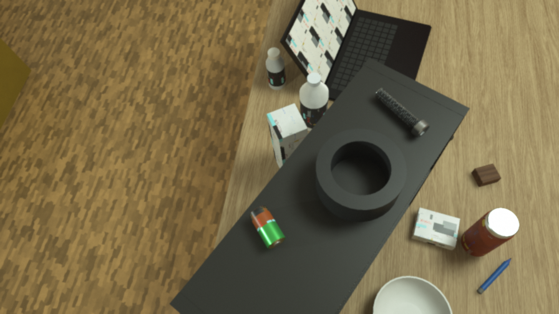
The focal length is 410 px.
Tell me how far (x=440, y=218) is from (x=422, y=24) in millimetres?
576

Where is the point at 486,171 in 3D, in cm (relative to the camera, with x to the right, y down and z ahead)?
(47.0, 3.3, 94.0)

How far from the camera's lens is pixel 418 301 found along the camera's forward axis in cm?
84.7

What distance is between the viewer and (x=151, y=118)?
6.913 feet

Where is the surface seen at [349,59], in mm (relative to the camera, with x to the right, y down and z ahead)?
(190, -267, 1128)

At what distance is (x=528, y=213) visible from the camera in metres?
0.92

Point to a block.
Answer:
[486,175]

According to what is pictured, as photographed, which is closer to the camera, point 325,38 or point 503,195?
point 503,195

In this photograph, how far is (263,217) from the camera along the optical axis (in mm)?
525

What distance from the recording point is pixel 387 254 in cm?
89.9

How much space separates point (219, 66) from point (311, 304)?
1.89m

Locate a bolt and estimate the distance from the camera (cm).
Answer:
(403, 113), 58.8 cm

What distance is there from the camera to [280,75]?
1064mm

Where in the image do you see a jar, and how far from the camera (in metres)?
(490, 232), 0.764 metres

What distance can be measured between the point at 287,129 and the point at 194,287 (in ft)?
1.29

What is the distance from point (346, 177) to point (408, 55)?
2.224 ft

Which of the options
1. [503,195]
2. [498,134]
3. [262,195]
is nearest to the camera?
[262,195]

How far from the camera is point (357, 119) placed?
0.61 meters

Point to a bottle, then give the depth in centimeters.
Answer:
(313, 99), 93.3 centimeters

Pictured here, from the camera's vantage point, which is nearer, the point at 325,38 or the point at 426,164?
the point at 426,164

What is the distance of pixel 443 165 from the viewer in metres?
0.98
